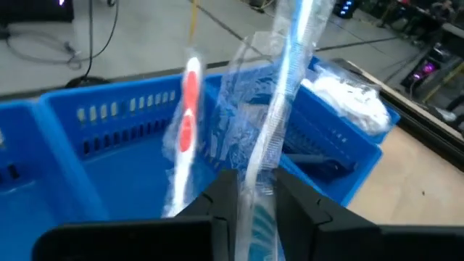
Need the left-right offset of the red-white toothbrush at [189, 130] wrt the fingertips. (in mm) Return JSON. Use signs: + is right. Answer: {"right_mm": -42}
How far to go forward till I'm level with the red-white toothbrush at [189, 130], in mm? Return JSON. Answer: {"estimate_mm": 62}
